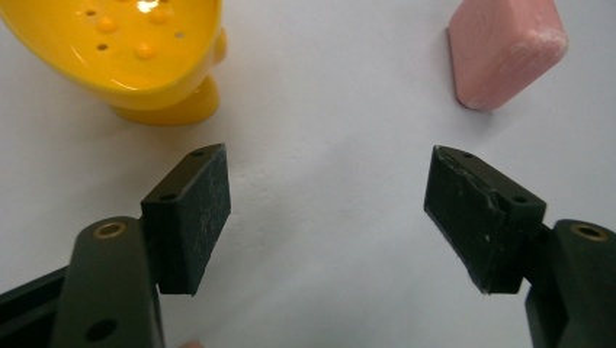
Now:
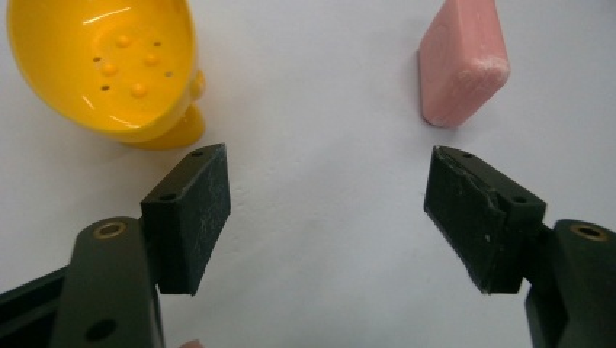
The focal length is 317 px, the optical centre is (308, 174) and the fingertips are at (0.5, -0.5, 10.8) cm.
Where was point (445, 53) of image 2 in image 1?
[489, 26]
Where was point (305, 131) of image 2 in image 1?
[332, 109]
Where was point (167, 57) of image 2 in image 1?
[178, 15]
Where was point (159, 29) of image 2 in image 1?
out of view
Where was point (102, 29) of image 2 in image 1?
out of view
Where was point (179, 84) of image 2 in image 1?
[194, 46]
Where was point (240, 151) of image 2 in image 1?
[260, 129]
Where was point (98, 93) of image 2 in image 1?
[94, 52]
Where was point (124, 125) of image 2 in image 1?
[128, 90]
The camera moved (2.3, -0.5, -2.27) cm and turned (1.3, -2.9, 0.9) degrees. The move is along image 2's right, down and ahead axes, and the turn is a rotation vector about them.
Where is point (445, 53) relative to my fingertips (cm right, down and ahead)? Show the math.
Match in image 1: (489, 26)
Lens distortion: small
Without the rotation = (489, 26) rotated by (-1.3, 2.9, -0.9) degrees = (506, 27)
Disparity in x = 506 - 445 = 61 px
Pixels from centre = 506 - 308 = 198 px
Depth = (focal length · move right - pixels from centre · move ahead) / disparity = (317 · 2.3 - 198 · (-2.27)) / 61 = (729.1 - (-449.46)) / 61 = 1178.56 / 61 = 19.3 cm
Right of the camera = (x - centre x) · depth / focal length = (445 - 308) · 19.3 / 317 = 8.3 cm
Down from the camera = (y - centre y) · depth / focal length = (53 - 174) · 19.3 / 317 = -7.4 cm
From the fingertips = (right, down, depth) - fingertips = (8.3, -7.4, 19.3) - (0.5, -0.5, 10.8) = (7.8, -6.9, 8.5) cm
Between the fingers? no
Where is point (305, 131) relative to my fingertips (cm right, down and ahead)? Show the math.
Match in image 1: (332, 109)
Lens distortion: small
Without the rotation = (332, 109) rotated by (-1.3, 2.9, -0.9) degrees = (347, 116)
Disparity in x = 347 - 305 = 42 px
Pixels from centre = 347 - 308 = 39 px
Depth = (focal length · move right - pixels from centre · move ahead) / disparity = (317 · 2.3 - 39 · (-2.27)) / 42 = (729.1 - (-88.53)) / 42 = 817.63 / 42 = 19.5 cm
Right of the camera = (x - centre x) · depth / focal length = (305 - 308) · 19.5 / 317 = -0.2 cm
Down from the camera = (y - centre y) · depth / focal length = (131 - 174) · 19.5 / 317 = -2.6 cm
From the fingertips = (right, down, depth) - fingertips = (-0.2, -2.6, 19.5) - (0.5, -0.5, 10.8) = (-0.7, -2.1, 8.7) cm
Between the fingers? no
